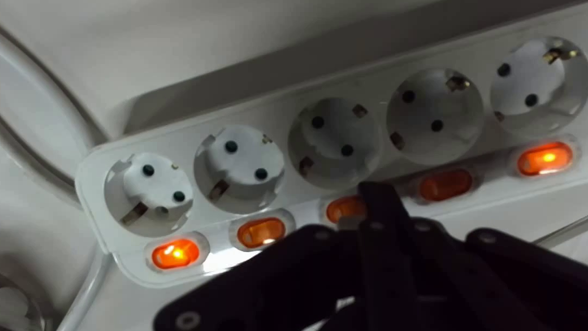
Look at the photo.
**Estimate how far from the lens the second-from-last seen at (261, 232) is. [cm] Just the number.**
18.0

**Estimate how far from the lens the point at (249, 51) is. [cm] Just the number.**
19.0

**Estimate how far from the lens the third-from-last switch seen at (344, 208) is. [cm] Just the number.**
17.6

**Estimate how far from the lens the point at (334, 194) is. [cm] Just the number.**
17.4

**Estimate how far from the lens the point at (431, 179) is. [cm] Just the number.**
17.0

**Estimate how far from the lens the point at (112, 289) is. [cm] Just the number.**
24.3

